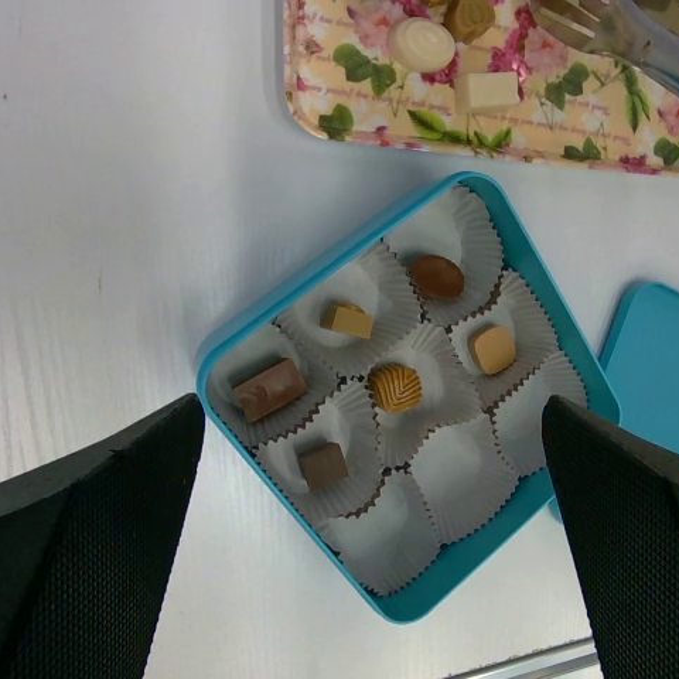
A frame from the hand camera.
For my lab report, what is the width of the brown chocolate at (272, 389) in cm? Just the number. 2.1
Is the floral tray at (589, 112) or is the brown chocolate at (272, 389) the farther one from the camera? floral tray
How long is the brown chocolate at (272, 389) from one end to the other in cm? Just the number. 3.5
